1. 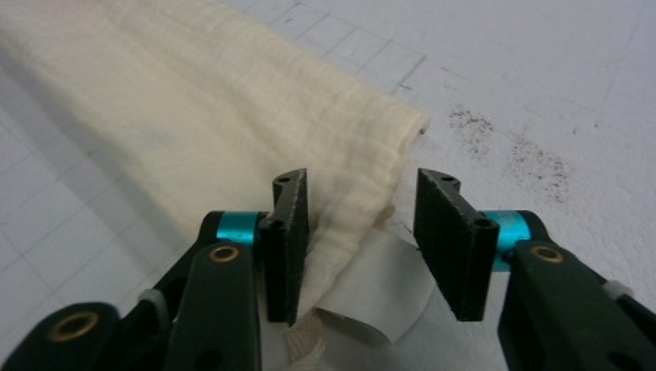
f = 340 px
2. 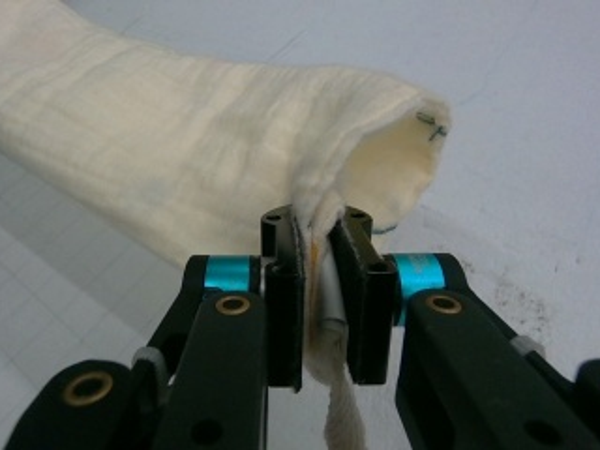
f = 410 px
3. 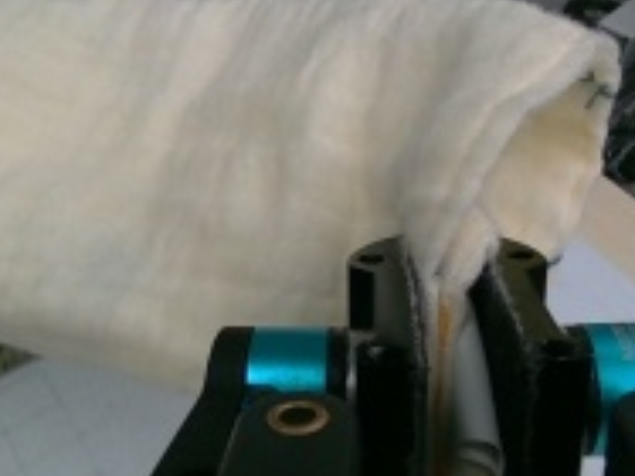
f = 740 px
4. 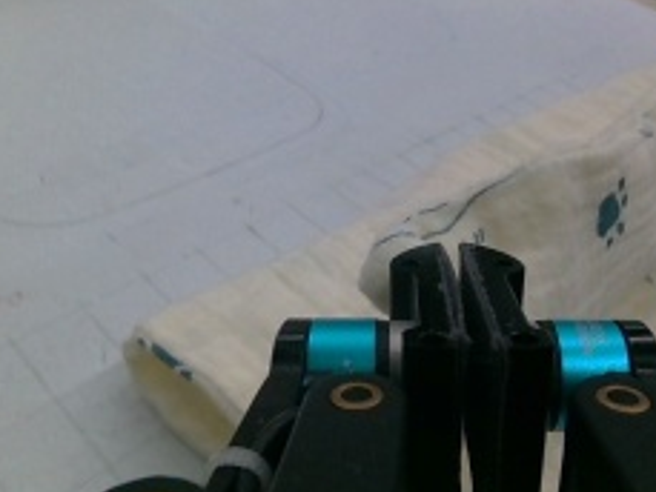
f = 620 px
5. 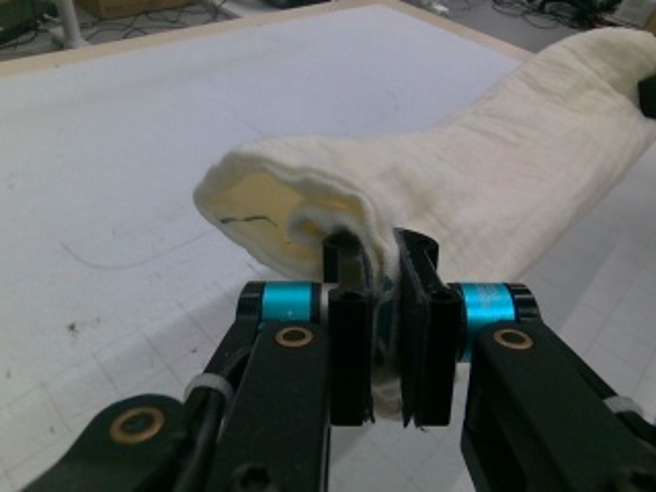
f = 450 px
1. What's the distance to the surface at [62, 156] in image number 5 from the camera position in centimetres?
27.0
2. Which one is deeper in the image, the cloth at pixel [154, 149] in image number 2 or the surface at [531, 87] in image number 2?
surface at [531, 87] in image number 2
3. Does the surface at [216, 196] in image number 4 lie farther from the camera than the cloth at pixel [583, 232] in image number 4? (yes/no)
yes
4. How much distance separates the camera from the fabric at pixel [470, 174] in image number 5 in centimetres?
18.0
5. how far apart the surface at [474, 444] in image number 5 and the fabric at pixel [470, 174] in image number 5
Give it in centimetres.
12.8
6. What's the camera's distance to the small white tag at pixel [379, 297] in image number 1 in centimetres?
8.6
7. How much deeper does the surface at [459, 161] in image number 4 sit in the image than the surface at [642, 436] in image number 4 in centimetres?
19.8
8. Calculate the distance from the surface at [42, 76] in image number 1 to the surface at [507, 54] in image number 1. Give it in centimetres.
20.8
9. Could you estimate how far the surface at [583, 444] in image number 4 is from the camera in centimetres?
6.6
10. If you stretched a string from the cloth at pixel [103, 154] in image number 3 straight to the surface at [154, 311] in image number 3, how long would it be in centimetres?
3.3
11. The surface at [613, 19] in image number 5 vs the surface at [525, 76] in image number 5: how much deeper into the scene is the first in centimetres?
259.3
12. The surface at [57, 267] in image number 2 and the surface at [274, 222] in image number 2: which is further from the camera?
surface at [57, 267] in image number 2
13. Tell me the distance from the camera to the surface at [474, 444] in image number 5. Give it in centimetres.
7.3
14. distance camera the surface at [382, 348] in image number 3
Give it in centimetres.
7.8
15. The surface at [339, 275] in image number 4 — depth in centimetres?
19.6
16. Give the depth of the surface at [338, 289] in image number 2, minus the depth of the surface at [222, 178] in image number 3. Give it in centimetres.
-4.5
